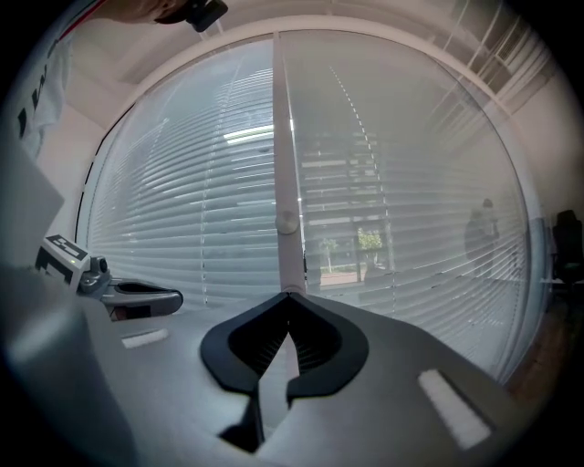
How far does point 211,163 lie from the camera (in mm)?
229

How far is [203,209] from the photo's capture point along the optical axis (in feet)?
0.713

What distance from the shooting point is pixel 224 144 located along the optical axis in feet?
0.758

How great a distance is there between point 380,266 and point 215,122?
43.1 centimetres

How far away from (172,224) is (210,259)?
0.390ft

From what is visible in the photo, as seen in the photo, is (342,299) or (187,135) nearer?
(342,299)

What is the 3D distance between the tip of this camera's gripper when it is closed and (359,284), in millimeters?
123

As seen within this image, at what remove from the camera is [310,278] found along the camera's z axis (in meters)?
0.182

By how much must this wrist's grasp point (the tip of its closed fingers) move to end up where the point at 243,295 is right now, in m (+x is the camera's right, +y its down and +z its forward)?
(-0.067, 0.045, 0.085)

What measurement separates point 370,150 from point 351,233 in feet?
0.483

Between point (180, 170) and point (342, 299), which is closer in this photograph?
point (342, 299)

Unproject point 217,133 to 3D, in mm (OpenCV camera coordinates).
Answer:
(-160, -210, 238)

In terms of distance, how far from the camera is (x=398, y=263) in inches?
6.68

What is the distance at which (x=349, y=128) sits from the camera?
0.663ft

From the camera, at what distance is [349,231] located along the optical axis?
183 mm

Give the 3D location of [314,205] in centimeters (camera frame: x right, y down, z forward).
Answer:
(3.2, -3.7, 19.4)

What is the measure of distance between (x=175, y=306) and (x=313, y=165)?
0.925 ft

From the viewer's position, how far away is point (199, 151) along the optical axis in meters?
0.237

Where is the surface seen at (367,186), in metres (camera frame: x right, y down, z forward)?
(0.113, -0.067, 0.187)

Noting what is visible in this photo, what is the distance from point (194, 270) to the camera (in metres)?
0.205

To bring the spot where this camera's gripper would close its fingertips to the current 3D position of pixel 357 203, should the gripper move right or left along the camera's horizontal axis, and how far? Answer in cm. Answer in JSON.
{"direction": "right", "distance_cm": 10.1}

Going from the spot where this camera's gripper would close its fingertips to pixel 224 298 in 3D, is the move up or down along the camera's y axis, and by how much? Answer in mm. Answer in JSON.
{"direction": "down", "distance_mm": 55}

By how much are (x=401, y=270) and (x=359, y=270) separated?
6.9cm

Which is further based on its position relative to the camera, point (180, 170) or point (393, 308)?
point (180, 170)

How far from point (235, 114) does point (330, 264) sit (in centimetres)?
36.0
